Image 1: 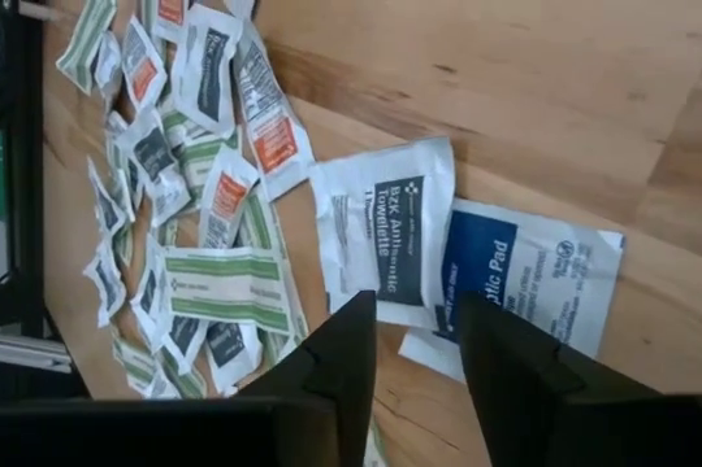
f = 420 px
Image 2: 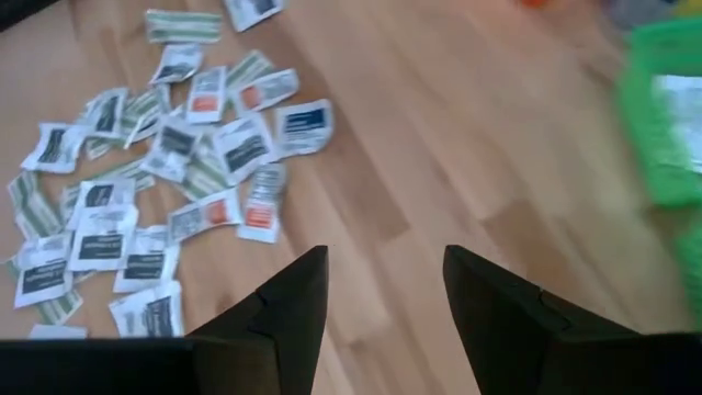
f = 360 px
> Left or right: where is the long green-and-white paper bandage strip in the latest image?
left
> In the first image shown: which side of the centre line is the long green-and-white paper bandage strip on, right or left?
left
